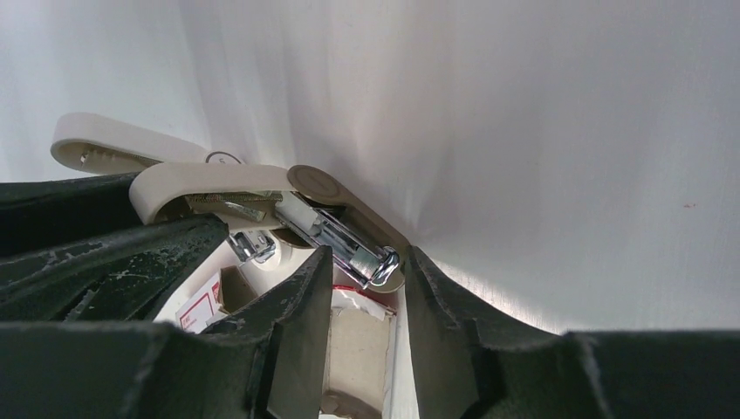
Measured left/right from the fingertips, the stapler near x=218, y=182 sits 4.8 cm to the left.
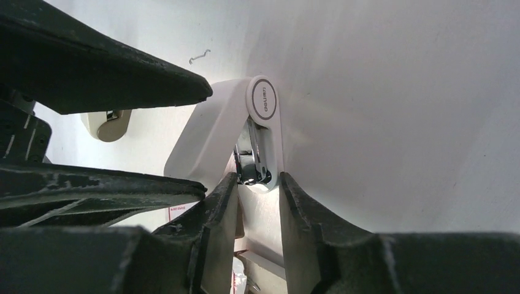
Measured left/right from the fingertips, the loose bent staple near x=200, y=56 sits 4.0 cm to the left.
